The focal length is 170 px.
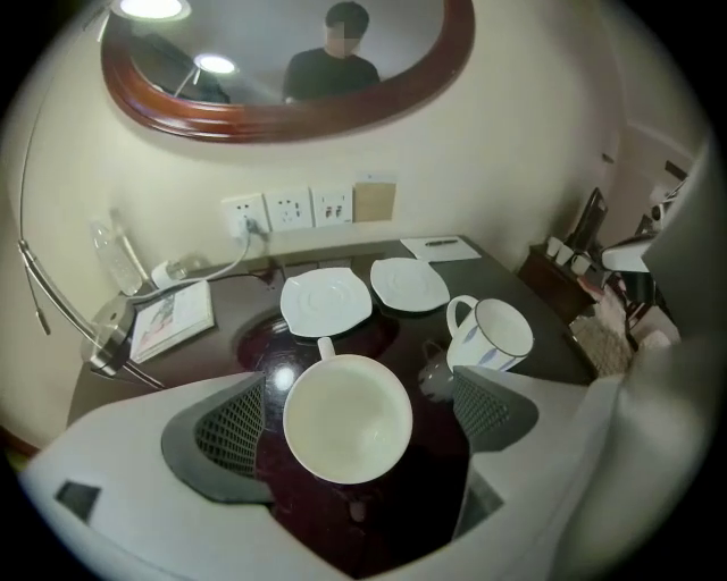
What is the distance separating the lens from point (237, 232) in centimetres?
32.1

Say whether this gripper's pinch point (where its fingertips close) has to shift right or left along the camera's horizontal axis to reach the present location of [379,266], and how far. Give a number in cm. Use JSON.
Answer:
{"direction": "right", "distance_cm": 3.1}

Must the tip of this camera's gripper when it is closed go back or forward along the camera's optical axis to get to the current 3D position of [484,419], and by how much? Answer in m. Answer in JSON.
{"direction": "back", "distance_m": 0.061}

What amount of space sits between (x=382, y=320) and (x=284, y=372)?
154mm

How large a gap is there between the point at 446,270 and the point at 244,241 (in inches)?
18.41

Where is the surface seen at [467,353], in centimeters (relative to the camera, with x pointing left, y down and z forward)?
(-11.4, 7.1, 15.8)

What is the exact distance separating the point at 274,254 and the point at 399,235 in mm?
337

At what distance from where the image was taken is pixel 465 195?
1.421 feet

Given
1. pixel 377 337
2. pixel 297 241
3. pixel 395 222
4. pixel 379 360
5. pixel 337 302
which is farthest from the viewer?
pixel 395 222

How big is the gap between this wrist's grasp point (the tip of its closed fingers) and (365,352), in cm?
11.2

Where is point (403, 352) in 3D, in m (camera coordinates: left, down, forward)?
(-0.059, 0.088, 0.219)

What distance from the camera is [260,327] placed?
235 mm

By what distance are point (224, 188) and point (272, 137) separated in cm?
14.1

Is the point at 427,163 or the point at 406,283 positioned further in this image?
the point at 427,163

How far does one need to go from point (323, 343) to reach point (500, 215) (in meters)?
0.760

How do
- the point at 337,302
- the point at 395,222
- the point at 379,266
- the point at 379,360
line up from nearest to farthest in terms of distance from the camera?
the point at 379,360 → the point at 337,302 → the point at 379,266 → the point at 395,222

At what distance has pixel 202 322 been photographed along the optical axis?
0.701ft

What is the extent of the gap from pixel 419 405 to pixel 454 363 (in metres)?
0.066

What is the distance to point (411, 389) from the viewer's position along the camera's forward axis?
18.2 cm

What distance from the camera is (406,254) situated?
404 mm

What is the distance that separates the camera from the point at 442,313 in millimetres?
270

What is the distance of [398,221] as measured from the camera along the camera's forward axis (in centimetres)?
43.6

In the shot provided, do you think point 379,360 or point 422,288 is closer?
point 379,360

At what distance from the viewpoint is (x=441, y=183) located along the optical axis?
0.391 m

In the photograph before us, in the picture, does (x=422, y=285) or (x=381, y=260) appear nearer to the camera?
(x=422, y=285)

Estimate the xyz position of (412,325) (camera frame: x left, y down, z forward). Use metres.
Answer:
(-0.080, 0.058, 0.252)

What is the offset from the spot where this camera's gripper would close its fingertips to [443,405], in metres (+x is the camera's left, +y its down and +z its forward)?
(-0.090, 0.087, 0.057)
